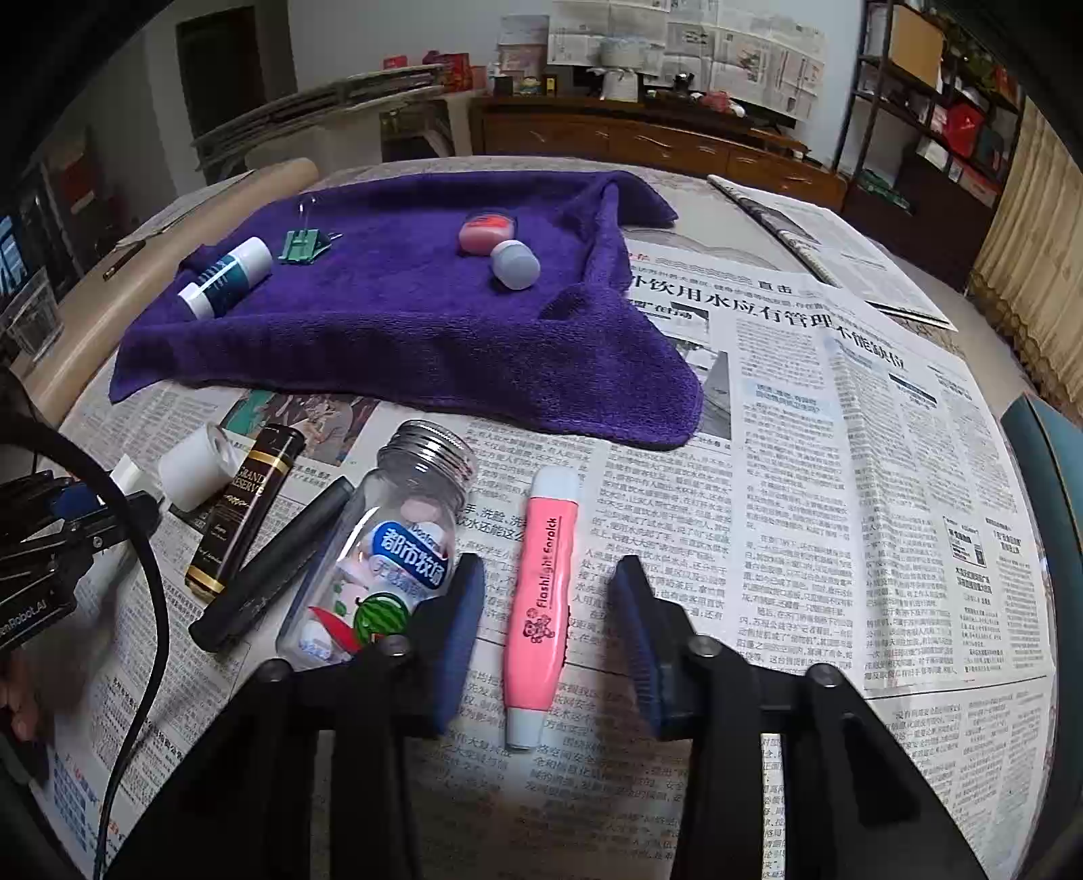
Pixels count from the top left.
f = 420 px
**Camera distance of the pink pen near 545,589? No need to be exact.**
11 cm

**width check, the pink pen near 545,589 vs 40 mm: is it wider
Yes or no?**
no

